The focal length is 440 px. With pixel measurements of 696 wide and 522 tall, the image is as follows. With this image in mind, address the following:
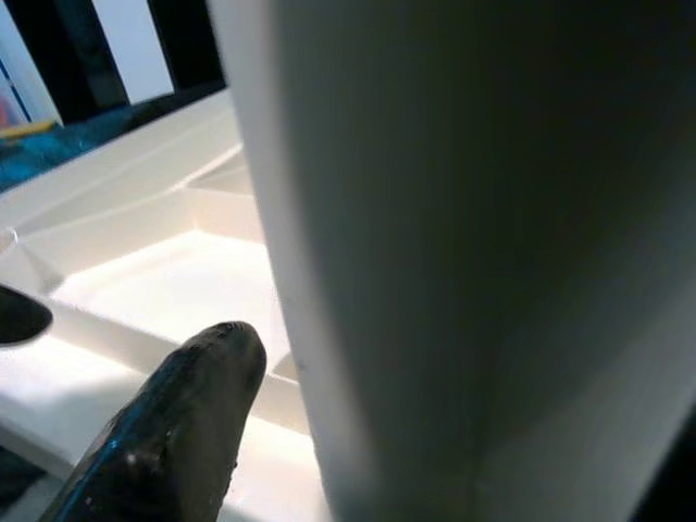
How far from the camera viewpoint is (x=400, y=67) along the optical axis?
0.286ft

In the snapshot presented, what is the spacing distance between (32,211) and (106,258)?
0.054 metres

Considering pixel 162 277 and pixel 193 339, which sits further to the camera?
pixel 162 277

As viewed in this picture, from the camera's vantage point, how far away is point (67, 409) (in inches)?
6.40

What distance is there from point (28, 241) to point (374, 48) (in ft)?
0.772

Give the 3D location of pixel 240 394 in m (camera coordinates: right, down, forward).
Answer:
(-0.020, 0.026, 0.082)

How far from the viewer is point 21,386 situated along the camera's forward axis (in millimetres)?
170

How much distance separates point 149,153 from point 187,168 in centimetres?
3.4

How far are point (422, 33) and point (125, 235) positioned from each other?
0.227 meters

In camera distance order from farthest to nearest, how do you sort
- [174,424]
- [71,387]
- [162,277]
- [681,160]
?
[162,277] > [71,387] > [681,160] > [174,424]

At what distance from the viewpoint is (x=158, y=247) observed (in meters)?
0.259

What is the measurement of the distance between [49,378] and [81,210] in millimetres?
126

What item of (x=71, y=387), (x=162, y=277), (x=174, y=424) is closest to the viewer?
(x=174, y=424)

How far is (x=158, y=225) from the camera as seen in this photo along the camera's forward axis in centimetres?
26.3

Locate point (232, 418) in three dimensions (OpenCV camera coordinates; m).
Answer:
(-0.020, 0.028, 0.077)

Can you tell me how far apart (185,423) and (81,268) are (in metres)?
0.223

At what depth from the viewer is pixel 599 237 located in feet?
0.295

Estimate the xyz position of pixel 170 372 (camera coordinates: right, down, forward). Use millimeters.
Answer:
(-30, 20, 74)

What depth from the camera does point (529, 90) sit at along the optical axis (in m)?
0.080

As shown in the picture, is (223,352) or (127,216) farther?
(127,216)

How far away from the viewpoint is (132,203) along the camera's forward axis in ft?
0.893

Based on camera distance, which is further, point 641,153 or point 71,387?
point 71,387

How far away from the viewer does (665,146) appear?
0.286ft
